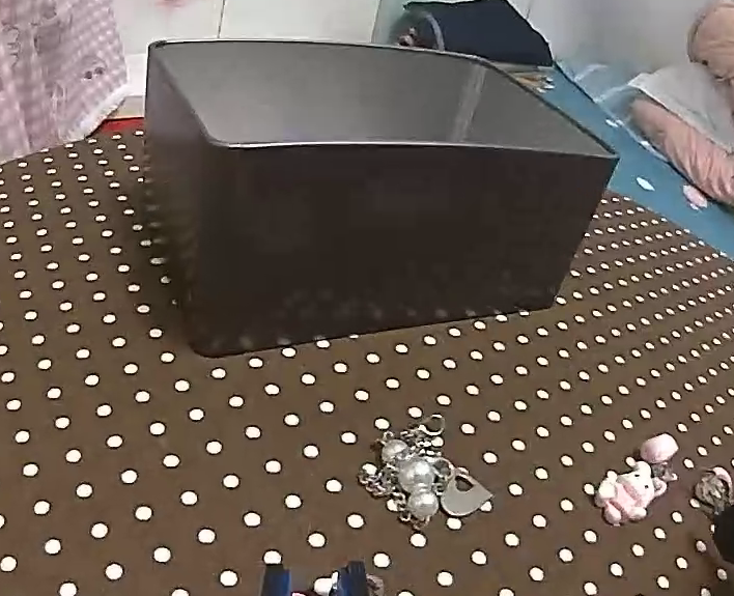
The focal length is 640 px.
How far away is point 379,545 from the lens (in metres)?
0.148

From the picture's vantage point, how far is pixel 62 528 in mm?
131

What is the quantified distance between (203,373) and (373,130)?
0.462ft

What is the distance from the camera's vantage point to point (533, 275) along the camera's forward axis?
230 millimetres

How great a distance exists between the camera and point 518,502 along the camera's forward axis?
16.8 centimetres

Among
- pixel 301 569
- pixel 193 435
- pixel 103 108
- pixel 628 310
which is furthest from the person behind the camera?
pixel 103 108

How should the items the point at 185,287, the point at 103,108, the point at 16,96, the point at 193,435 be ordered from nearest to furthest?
the point at 193,435 → the point at 185,287 → the point at 16,96 → the point at 103,108

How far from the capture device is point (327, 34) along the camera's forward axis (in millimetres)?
1513

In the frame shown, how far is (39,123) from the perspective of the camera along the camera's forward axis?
0.760 m

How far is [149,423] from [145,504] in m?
0.026

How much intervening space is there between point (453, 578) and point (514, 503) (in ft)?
0.107

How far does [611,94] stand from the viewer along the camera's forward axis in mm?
1596

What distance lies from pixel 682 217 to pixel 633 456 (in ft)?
3.781

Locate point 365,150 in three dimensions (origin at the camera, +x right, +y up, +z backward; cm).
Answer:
(0.0, 3.8, -16.3)

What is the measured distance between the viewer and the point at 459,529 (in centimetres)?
15.7

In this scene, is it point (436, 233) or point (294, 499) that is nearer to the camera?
point (294, 499)

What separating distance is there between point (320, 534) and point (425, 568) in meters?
0.027

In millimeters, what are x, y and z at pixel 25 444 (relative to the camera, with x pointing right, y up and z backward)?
(-89, -35, -147)

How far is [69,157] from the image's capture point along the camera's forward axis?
0.883 feet

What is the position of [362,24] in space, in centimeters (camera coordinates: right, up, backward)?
(-0.1, 69.7, -152.3)

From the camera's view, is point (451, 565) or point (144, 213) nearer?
point (451, 565)

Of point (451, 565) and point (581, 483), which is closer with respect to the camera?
point (451, 565)

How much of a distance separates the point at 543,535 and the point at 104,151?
246 millimetres
